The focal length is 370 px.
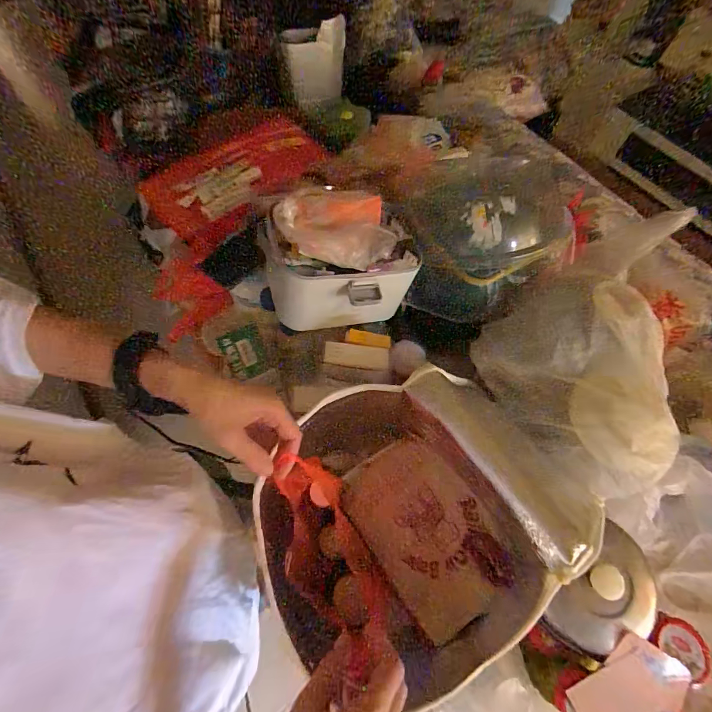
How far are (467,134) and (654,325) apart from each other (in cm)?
35.8

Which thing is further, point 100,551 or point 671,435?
point 671,435

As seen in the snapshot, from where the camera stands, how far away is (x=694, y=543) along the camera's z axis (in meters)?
0.58

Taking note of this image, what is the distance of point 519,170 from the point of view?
0.48m

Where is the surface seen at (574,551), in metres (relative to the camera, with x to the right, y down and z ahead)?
(0.208, 0.186, 0.348)

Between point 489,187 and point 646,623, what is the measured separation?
0.58m

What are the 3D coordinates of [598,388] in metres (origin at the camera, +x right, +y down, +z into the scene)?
(0.315, 0.042, 0.477)

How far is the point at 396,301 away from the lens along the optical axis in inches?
22.72

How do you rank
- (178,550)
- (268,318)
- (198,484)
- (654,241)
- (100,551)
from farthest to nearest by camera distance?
(654,241)
(268,318)
(198,484)
(178,550)
(100,551)

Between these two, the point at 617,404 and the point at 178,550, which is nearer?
the point at 178,550

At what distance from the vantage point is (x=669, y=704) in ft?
1.37

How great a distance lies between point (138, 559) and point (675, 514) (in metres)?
0.77

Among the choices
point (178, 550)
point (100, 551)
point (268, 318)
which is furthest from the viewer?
point (268, 318)

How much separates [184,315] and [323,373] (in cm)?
22.9

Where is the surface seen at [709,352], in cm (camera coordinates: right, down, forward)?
(64.8, -0.7, 67.3)

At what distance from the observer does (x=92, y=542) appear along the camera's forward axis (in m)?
0.24

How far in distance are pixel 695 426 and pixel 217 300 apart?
82.4 cm

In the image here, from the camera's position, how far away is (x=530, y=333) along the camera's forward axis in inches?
21.19

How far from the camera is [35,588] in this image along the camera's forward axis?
7.73 inches

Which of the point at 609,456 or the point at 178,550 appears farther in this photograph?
the point at 609,456

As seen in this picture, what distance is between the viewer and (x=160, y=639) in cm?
29.2

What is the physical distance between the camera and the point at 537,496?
0.46 m
